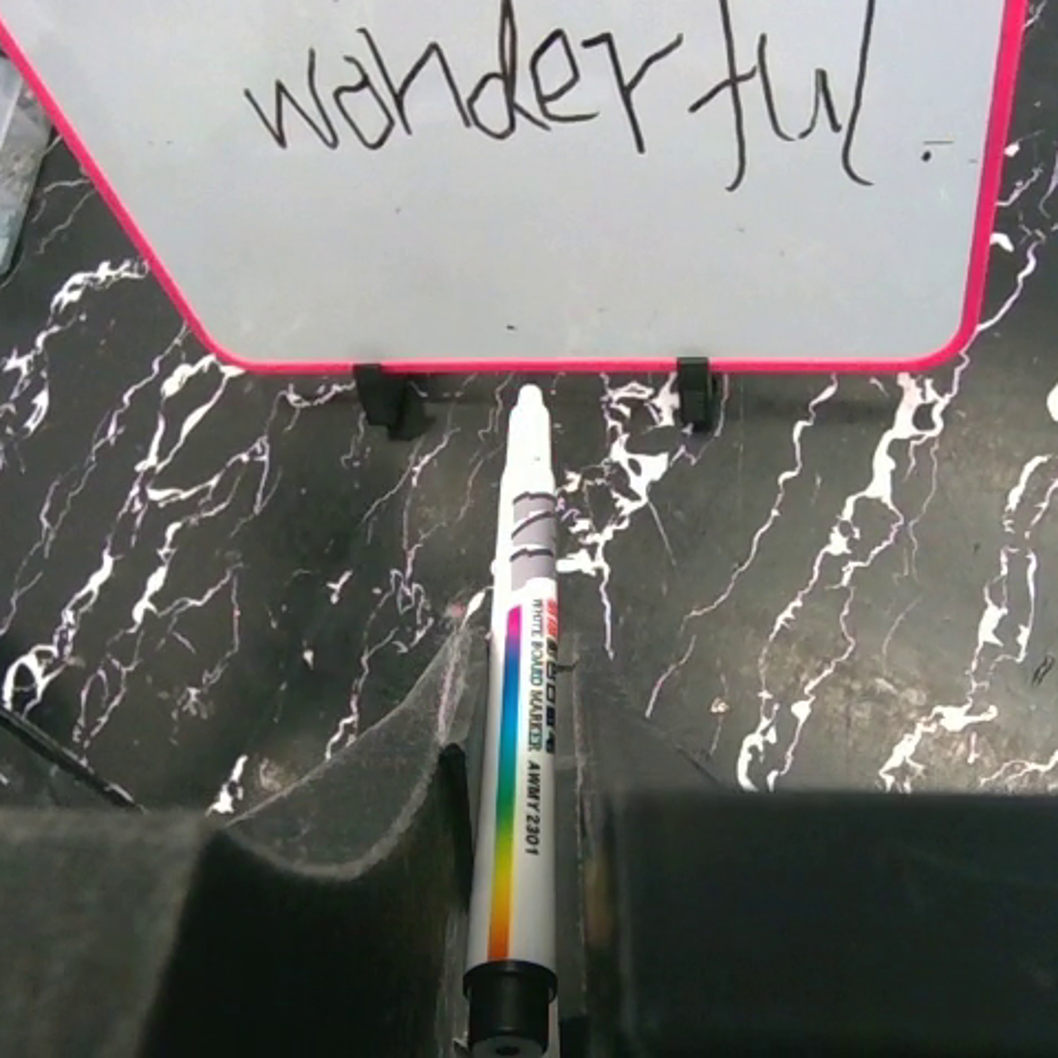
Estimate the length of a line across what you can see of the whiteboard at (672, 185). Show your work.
Real size ≈ 34.9 cm
Endpoints: (98, 185), (997, 185)
Size in pixels = 997 − 98 = 899 px
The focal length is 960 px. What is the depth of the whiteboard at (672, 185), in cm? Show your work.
Depth = focal length × real size ÷ size in pixels = 960 × 34.9 ÷ 899 = 37.3 cm
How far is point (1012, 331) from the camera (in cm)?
39.6
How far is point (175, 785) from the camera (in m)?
0.431
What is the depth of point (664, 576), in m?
0.403
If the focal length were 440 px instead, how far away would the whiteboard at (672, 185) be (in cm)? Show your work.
Depth = focal length × real size ÷ size in pixels = 440 × 34.9 ÷ 899 = 17.1 cm
